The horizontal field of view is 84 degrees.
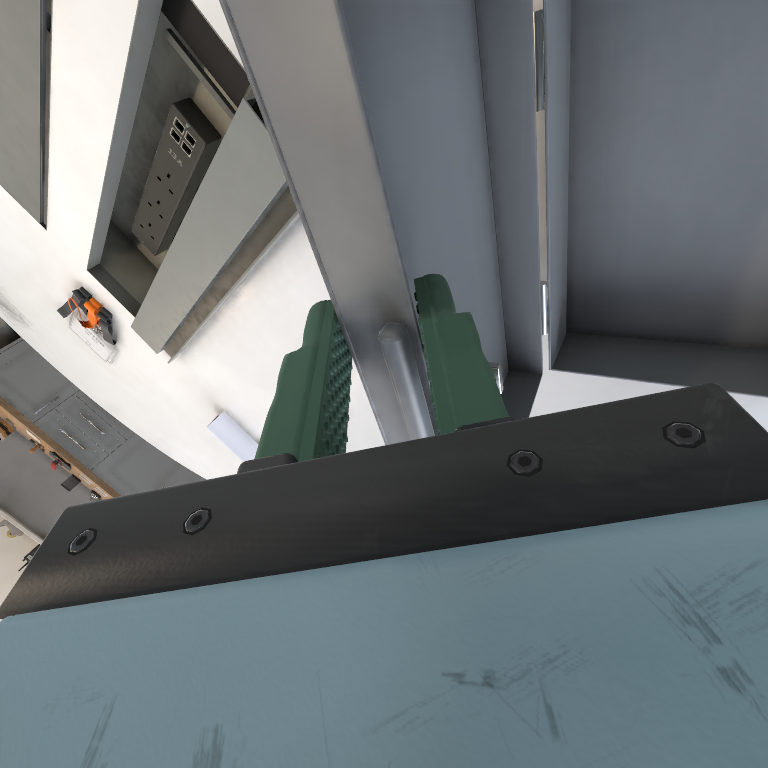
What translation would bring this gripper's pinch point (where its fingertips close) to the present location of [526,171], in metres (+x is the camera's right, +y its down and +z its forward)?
(0.080, -0.093, 0.085)

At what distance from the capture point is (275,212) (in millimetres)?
422

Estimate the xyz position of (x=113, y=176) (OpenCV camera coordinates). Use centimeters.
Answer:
(-35.0, -26.9, 54.9)

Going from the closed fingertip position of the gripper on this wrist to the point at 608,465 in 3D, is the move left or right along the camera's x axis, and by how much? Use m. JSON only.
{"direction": "right", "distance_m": 0.030}

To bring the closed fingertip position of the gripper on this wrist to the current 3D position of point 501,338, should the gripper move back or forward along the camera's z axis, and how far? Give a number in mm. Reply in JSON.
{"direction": "forward", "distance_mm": 156}

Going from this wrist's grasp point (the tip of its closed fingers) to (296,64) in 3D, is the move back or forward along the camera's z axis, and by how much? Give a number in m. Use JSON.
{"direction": "back", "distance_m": 0.061}

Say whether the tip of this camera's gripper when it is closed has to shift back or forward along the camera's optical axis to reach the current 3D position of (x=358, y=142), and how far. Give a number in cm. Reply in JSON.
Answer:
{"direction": "back", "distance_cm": 5.6}

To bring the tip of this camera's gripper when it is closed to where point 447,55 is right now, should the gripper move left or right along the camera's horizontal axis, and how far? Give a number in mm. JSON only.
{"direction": "right", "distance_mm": 28}

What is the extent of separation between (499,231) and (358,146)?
0.625 ft

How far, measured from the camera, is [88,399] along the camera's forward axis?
292.9 centimetres

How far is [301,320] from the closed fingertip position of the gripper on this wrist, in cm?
39.6

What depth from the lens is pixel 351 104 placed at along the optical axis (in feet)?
0.296

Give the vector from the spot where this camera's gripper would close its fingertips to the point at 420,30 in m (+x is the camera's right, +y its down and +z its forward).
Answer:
(0.014, -0.106, 0.008)

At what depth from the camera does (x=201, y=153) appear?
1.728 feet

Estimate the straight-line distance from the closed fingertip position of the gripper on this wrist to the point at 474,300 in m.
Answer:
0.111

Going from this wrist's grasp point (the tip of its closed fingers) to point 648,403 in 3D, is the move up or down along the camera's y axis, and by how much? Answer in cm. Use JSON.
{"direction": "down", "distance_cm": 2.8}

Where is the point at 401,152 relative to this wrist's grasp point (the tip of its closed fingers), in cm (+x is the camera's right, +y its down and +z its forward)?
(0.7, -6.0, 0.5)

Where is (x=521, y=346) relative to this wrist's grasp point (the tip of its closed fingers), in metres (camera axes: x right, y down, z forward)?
(0.103, -0.002, 0.164)

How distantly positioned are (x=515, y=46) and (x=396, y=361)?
0.182m

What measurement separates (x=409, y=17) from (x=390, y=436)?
0.152 meters
